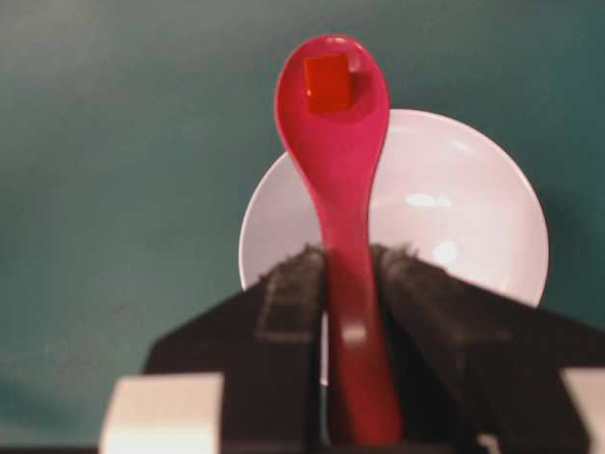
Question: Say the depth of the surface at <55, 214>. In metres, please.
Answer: Maybe 0.433 m.

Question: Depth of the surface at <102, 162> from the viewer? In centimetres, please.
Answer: 44.2 cm or so.

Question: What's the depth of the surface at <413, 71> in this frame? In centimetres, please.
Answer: It's about 42.4 cm away.

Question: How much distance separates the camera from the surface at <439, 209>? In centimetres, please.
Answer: Maybe 36.4 cm.

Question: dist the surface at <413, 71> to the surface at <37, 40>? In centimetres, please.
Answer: I get 29.7 cm.

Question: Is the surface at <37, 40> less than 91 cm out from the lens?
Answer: Yes.

